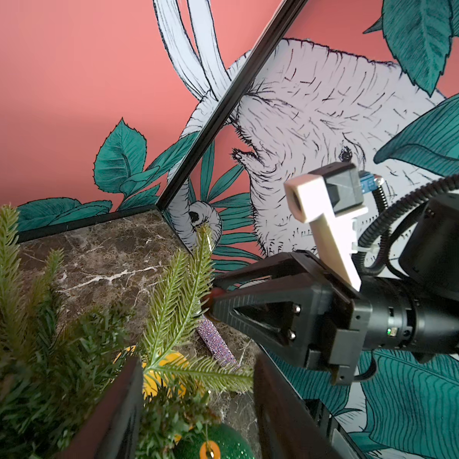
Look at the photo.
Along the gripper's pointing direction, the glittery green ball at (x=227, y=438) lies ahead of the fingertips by 0.022m.
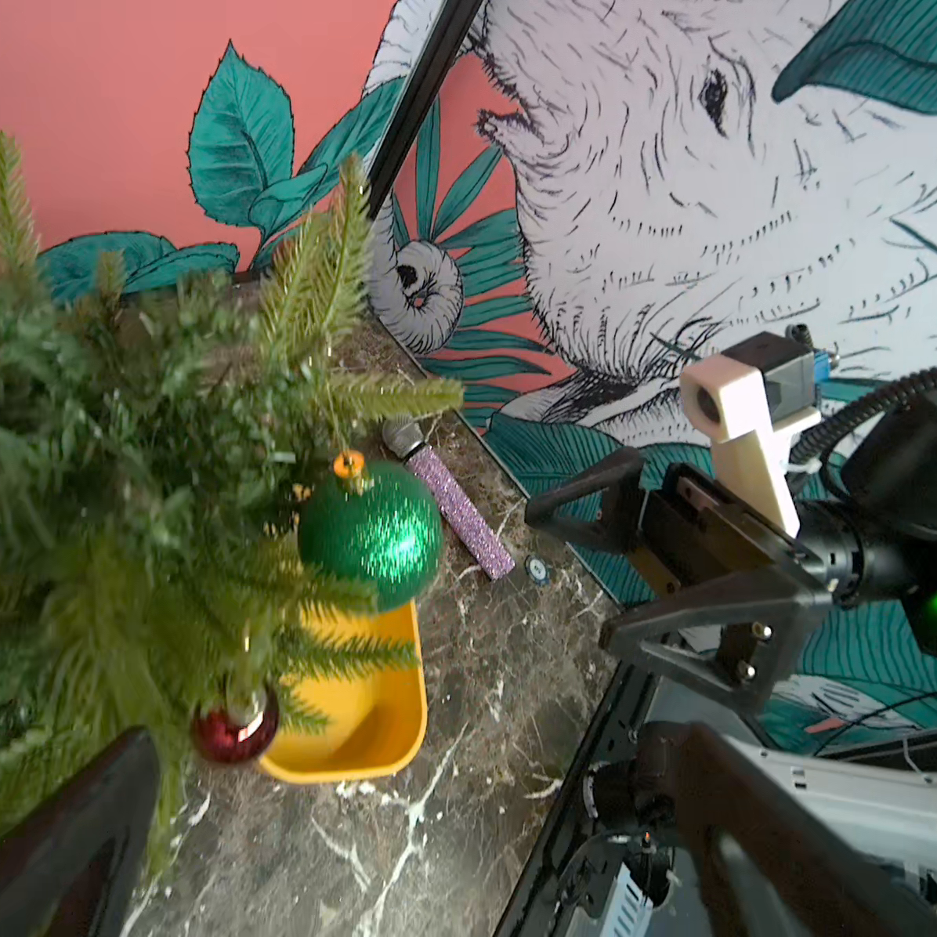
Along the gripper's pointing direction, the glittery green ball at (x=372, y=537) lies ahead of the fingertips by 0.094m.
